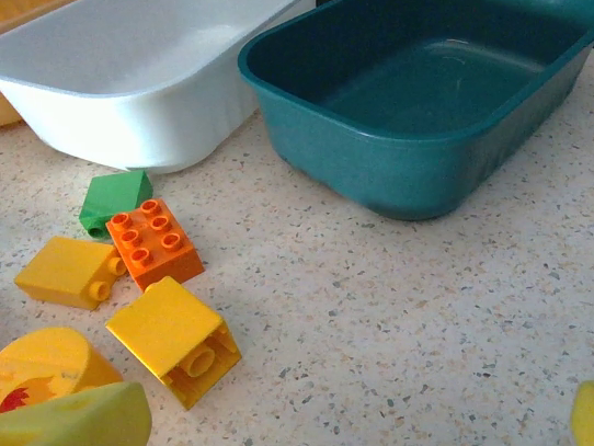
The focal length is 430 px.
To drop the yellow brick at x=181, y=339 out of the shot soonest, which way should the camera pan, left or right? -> right
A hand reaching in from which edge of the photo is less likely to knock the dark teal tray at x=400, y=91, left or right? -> left
